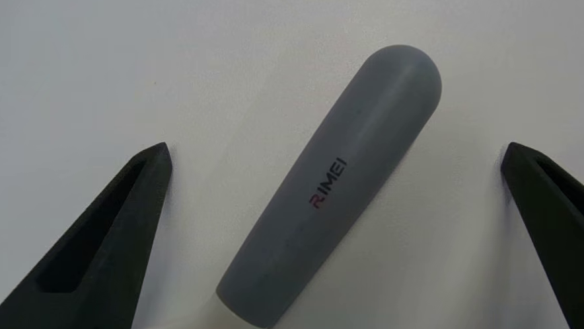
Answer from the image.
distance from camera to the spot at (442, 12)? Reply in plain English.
The distance between the lens and the spot at (442, 12) is 14.2 cm.

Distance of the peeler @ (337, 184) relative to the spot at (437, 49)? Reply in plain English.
distance from the spot at (437, 49) to the peeler @ (337, 184) is roughly 6.3 cm

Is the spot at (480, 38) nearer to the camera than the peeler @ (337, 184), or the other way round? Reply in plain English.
Of the peeler @ (337, 184) and the spot at (480, 38), the camera is closer to the peeler @ (337, 184).

